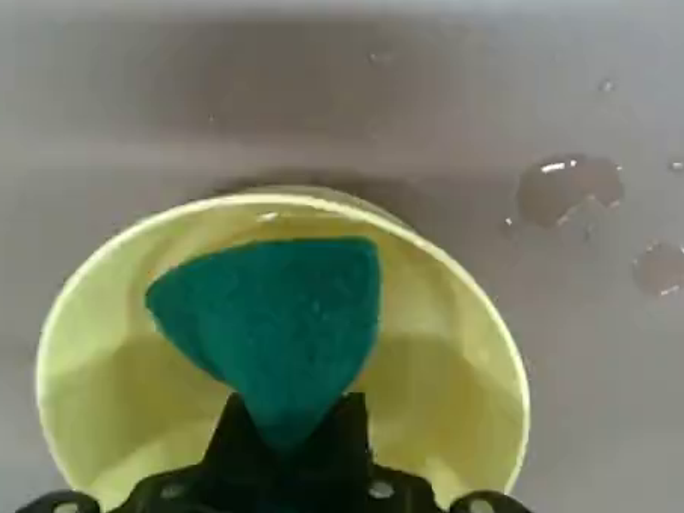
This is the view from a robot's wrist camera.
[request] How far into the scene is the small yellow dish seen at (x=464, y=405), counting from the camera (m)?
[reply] about 0.163 metres
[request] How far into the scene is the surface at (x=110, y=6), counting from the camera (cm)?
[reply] about 14.9 centimetres
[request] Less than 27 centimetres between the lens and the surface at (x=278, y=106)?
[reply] yes
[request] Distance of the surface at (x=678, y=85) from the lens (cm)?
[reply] about 15.2 centimetres
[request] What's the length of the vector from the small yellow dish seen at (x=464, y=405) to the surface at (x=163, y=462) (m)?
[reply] about 0.087 metres
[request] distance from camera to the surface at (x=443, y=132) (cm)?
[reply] about 15.9 centimetres
